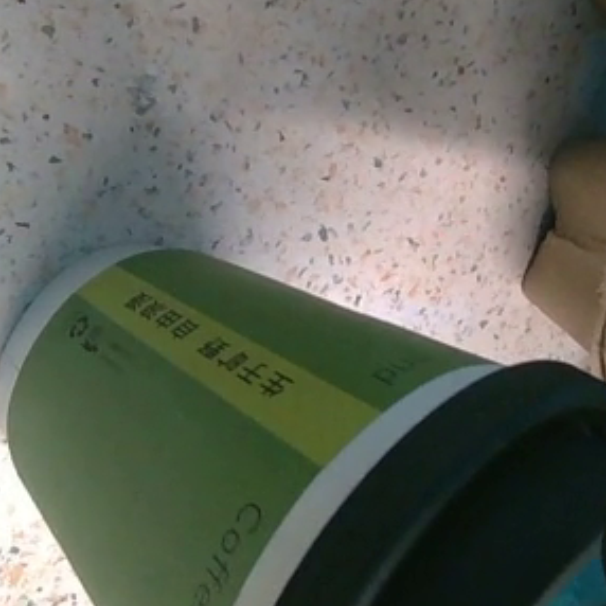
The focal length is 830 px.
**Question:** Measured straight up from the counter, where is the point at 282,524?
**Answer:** Around 0.091 m

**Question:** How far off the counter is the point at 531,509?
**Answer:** Around 0.112 m

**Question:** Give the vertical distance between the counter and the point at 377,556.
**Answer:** Around 0.105 m

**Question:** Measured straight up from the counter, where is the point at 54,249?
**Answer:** Around 0.000 m

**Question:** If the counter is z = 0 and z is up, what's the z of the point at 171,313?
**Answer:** Around 0.038 m

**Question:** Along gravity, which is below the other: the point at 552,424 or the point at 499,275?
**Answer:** The point at 499,275

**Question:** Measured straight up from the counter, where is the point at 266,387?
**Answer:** Around 0.070 m

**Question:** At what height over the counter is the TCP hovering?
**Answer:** Around 0.100 m

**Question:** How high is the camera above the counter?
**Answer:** Around 0.157 m

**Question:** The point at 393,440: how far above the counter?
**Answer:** Around 0.095 m

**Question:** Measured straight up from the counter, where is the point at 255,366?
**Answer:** Around 0.065 m

